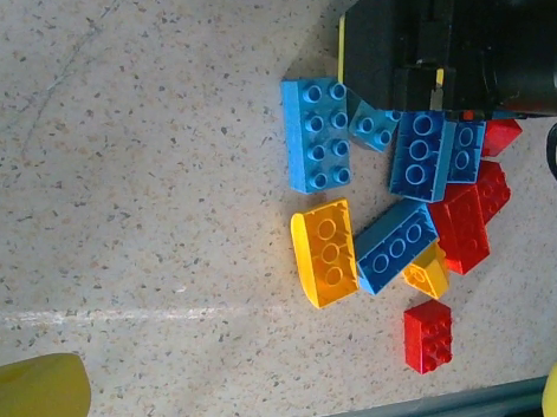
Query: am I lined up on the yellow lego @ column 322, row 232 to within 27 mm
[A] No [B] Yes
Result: [A]
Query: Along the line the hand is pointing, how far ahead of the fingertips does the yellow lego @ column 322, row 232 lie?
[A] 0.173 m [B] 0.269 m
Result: [A]
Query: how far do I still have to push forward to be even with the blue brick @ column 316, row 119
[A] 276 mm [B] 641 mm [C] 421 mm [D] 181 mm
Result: [D]
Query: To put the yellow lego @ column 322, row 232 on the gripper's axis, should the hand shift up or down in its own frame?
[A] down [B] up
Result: [A]
